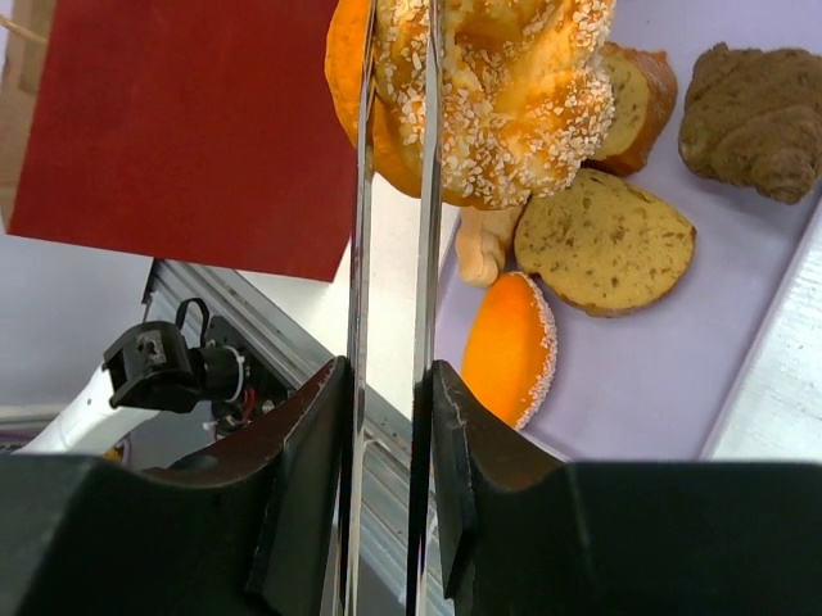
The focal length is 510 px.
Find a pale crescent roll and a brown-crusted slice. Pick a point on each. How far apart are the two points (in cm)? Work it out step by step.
Pale crescent roll: pixel (480, 244), depth ≈ 33.7 cm
Brown-crusted slice: pixel (605, 238), depth ≈ 30.9 cm
Difference in the image plane ≈ 7.3 cm
Depth difference = 33.7 − 30.9 = 2.8 cm
Total distance = √(difference in the image plane² + depth difference²) = √(7.3² + 2.8²) = 7.8 cm
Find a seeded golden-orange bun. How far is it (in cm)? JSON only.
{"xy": [514, 91], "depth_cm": 15.3}
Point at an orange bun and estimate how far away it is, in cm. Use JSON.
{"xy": [510, 345], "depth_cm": 31.6}
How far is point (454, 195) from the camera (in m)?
0.159
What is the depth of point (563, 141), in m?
0.152
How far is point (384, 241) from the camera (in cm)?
47.1
